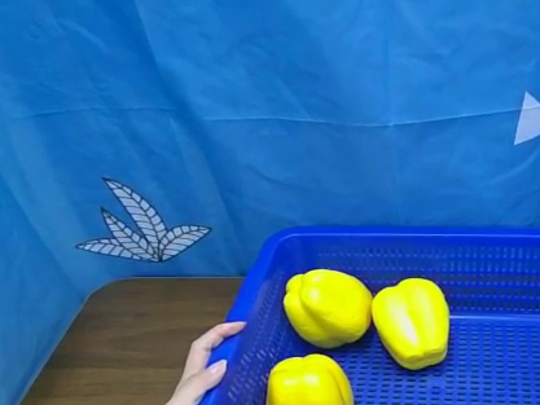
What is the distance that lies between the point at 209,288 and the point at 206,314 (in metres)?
0.041

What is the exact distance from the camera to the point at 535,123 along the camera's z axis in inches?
20.93

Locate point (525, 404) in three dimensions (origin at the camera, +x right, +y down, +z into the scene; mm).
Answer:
(224, 197, 478)

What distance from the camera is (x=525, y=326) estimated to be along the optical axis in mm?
556

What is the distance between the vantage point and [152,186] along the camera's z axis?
677 millimetres

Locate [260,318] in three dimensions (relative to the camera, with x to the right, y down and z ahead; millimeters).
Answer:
(-10, 114, 534)

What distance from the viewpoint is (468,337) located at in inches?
21.92

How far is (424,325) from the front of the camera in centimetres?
51.7

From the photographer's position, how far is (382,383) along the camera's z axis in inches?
21.07

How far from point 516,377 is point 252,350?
0.246m

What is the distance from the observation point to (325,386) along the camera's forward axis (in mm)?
463

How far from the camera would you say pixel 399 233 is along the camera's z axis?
61.8 cm

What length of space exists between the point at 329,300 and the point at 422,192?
0.152 metres

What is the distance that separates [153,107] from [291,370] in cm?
30.0

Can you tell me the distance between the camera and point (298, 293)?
0.552m

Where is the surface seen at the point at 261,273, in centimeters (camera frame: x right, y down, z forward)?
(-0.9, 7.2, 55.7)

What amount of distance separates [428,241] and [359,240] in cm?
8.2
